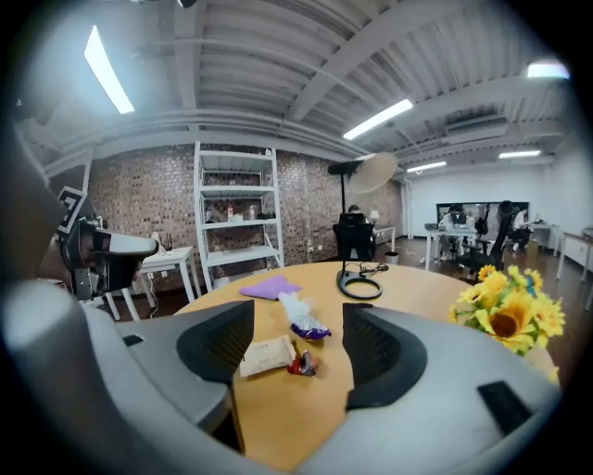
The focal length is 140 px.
Quick one: depth of the spot at [320, 350]? Tell me briefly.
Looks like 0.23 metres.
Compute the depth of the spot at [253, 139] in camera coordinates. Tell me briefly.
2.33 metres or so.
Kindly provide the distance between the spot at [253, 139] and the spot at [309, 137]. Tell me briefly.
Close to 1.10 metres.
What's the length of the vector from the spot at [231, 129] to the spot at [175, 196]? Tell me briefly.
About 1.54 metres apart.
Distance of the spot at [202, 252] from the lens? Tell me briefly.
Maybe 1.45 metres.
